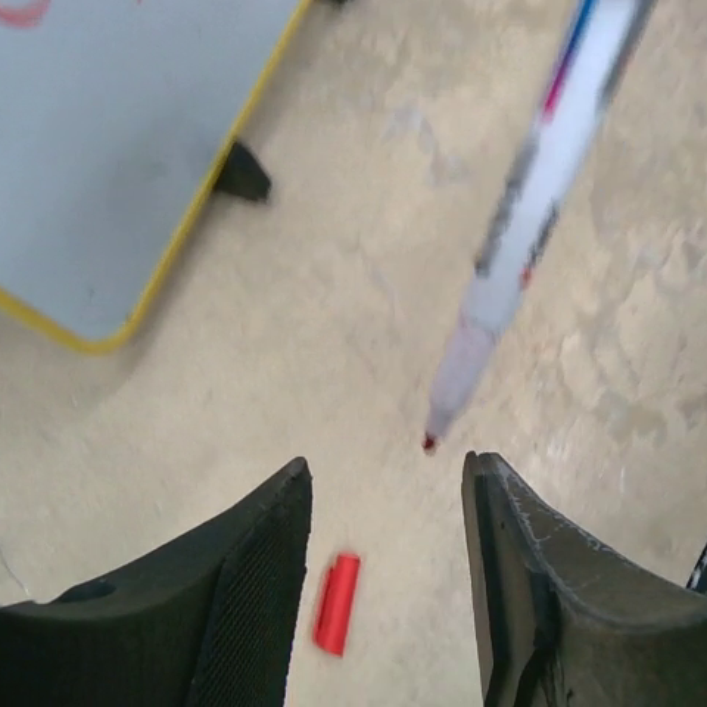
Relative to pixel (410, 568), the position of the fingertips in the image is higher.
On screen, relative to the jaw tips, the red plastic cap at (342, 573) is lower.
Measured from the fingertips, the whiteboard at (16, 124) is 6.5 inches away.
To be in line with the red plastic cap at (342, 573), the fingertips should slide 1.3 inches left.
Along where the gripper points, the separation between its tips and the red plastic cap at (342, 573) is 1.4 inches.
